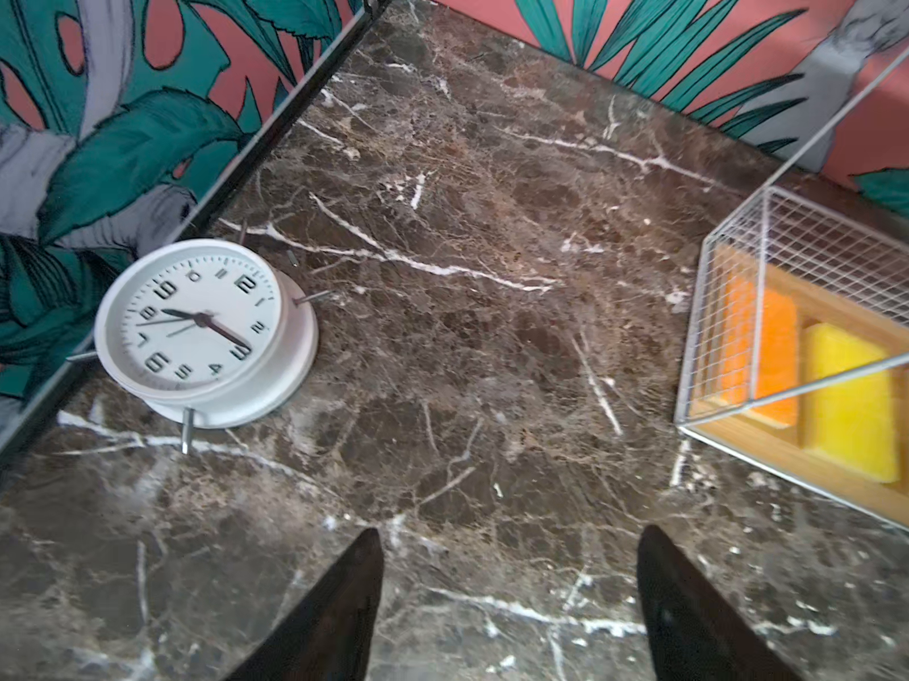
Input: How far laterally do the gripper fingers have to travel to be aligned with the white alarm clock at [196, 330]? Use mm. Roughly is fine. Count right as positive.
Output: -194
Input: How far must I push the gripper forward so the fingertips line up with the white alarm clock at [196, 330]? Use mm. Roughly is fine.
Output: 158
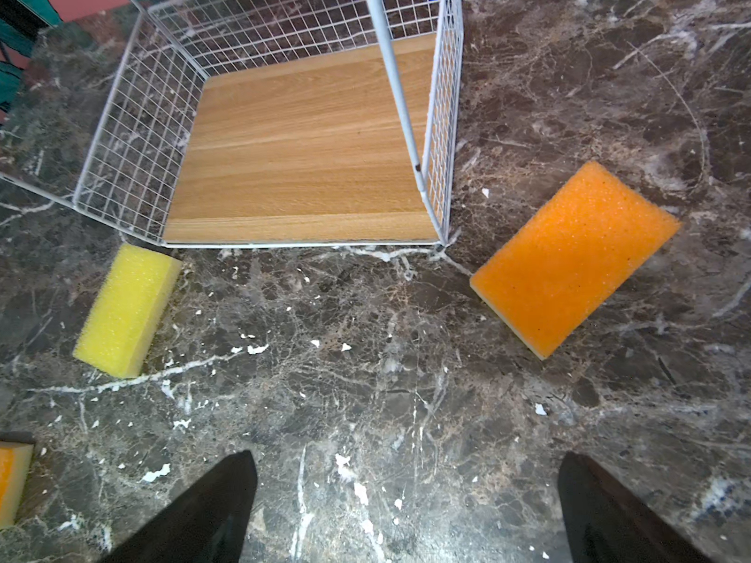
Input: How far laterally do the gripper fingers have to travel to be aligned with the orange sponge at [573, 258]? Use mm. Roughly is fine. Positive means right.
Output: 116
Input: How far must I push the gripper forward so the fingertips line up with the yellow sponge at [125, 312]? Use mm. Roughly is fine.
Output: 207
